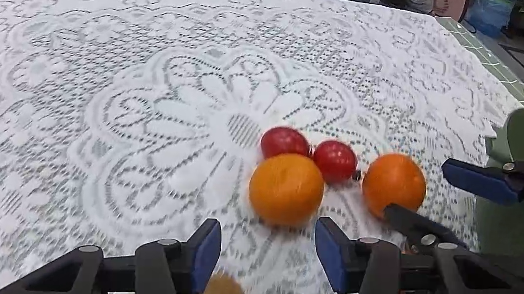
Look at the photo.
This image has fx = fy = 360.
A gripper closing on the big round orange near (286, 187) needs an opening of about 4.5 cm.
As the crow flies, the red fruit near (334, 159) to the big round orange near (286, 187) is 5.6 cm.
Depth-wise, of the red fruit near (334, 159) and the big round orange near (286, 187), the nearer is the big round orange.
